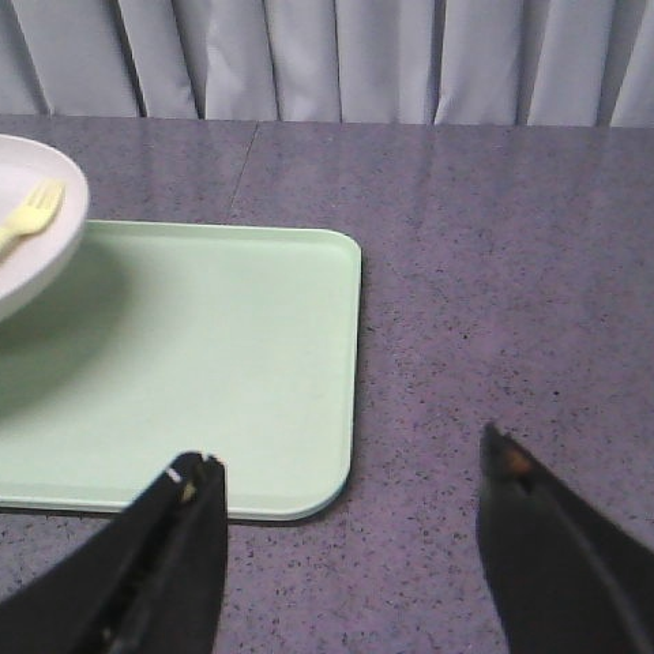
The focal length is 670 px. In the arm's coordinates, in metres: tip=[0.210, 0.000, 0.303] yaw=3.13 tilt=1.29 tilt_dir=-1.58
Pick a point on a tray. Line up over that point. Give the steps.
Tray: pixel (180, 337)
Spot straight below the gripper: below the picture
Error right in the picture ≈ -0.112 m
Error up in the picture ≈ 0.273 m
Picture right, in the arm's axes = (cos(yaw), sin(yaw)) = (cos(3.13), sin(3.13)) = (-1.000, 0.012)
Picture up, in the arm's axes = (-sin(yaw), cos(yaw)) = (-0.012, -1.000)
Move = error right × picture right + error up × picture up = -0.112 × (-1.000, 0.012) + 0.273 × (-0.012, -1.000) = (0.109, -0.274) m
New position = tip + move = (0.210, 0.000) + (0.109, -0.274) = (0.319, -0.274) m
Length of the move = √(0.109² + (-0.274)²) = 0.295 m
Already lined up (within 0.02 m)? 0.295 ≥ 0.02, so no
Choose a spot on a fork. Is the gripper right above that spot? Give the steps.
Fork: pixel (32, 217)
Spot straight below the gripper: below the picture
Error right in the picture ≈ -0.206 m
Error up in the picture ≈ 0.320 m
Picture right, in the arm's axes = (cos(yaw), sin(yaw)) = (cos(3.13), sin(3.13)) = (-1.000, 0.012)
Picture up, in the arm's axes = (-sin(yaw), cos(yaw)) = (-0.012, -1.000)
Move = error right × picture right + error up × picture up = -0.206 × (-1.000, 0.012) + 0.320 × (-0.012, -1.000) = (0.202, -0.322) m
New position = tip + move = (0.210, 0.000) + (0.202, -0.322) = (0.412, -0.322) m
Length of the move = √(0.202² + (-0.322)²) = 0.380 m
Lined up (within 0.02 m)? 0.380 ≥ 0.02, so no
